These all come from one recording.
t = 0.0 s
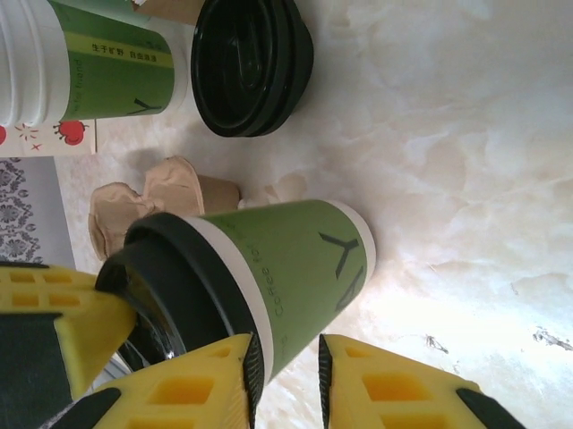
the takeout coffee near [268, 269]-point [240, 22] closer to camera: The takeout coffee near [268, 269].
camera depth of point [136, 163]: 0.38 m.
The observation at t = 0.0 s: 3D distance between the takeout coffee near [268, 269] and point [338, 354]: 0.06 m.
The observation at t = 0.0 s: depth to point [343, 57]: 0.20 m.
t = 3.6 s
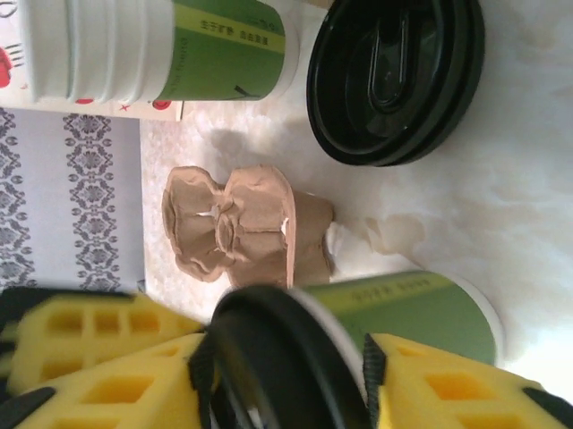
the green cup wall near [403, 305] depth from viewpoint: 0.13 m.
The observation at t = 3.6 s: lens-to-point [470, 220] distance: 0.16 m.
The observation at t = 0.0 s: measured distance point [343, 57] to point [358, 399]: 0.18 m.
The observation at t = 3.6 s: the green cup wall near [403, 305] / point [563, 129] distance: 0.09 m.
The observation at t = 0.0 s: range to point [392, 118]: 0.18 m.
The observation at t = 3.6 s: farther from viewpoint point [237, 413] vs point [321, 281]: Point [321, 281].
